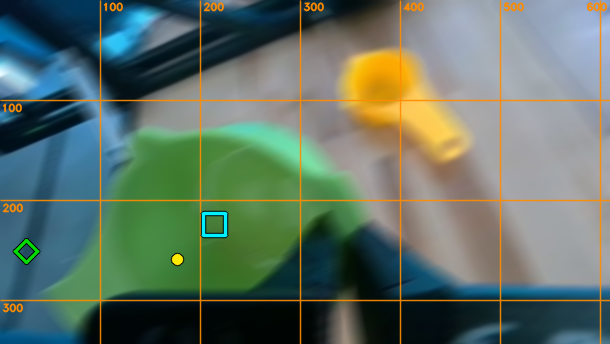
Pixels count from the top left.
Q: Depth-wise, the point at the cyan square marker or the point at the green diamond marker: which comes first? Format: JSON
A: {"value": "point at the cyan square marker"}
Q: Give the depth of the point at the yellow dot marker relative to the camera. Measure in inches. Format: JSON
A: {"value_in": 5.0}
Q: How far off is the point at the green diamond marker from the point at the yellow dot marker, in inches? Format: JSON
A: {"value_in": 82.0}
